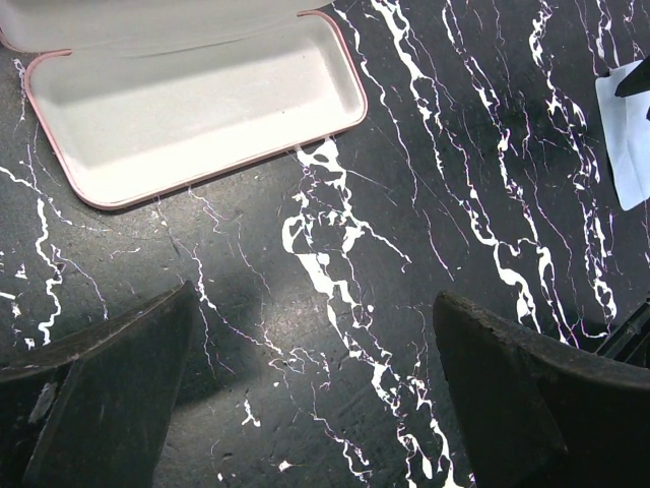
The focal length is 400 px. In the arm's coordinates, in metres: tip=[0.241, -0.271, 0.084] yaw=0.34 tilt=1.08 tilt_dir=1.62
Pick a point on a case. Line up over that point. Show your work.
Case: at (156, 96)
Going straight down, the gripper lands at: (252, 297)
Offset right in the picture ≈ -0.053 m
Offset up in the picture ≈ 0.098 m
Picture right, in the arm's axes = (cos(yaw), sin(yaw)) = (cos(0.34), sin(0.34)) = (0.943, 0.333)
Picture up, in the arm's axes = (-sin(yaw), cos(yaw)) = (-0.333, 0.943)
Move = offset right * picture right + offset up * picture up = -0.053 * (0.943, 0.333) + 0.098 * (-0.333, 0.943) = (-0.083, 0.075) m
Target = tip + move = (0.241, -0.271) + (-0.083, 0.075) = (0.158, -0.196) m
Length of the move = sqrt((-0.083)^2 + 0.075^2) = 0.112 m
Lined up already (within 0.02 m)? 0.112 >= 0.02, so no
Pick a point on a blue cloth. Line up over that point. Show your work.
Blue cloth: at (626, 124)
Going straight down, the gripper lands at: (252, 297)
Offset right in the picture ≈ 0.387 m
Offset up in the picture ≈ 0.177 m
Picture right, in the arm's axes = (cos(yaw), sin(yaw)) = (cos(0.34), sin(0.34)) = (0.943, 0.333)
Picture up, in the arm's axes = (-sin(yaw), cos(yaw)) = (-0.333, 0.943)
Move = offset right * picture right + offset up * picture up = 0.387 * (0.943, 0.333) + 0.177 * (-0.333, 0.943) = (0.306, 0.296) m
Target = tip + move = (0.241, -0.271) + (0.306, 0.296) = (0.547, 0.025) m
Length of the move = sqrt(0.306^2 + 0.296^2) = 0.426 m
Lined up already (within 0.02 m)? 0.426 >= 0.02, so no
